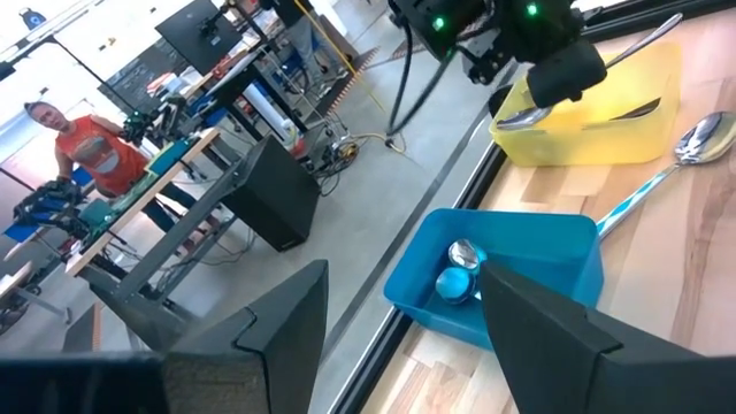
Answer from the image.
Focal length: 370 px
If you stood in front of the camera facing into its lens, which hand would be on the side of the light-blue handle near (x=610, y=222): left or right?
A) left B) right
A
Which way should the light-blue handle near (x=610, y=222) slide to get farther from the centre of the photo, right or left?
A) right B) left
A
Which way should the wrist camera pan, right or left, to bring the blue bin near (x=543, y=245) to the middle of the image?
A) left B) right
B
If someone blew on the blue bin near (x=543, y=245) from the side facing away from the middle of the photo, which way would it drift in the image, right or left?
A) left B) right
A
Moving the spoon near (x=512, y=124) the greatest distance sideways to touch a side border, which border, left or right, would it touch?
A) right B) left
B
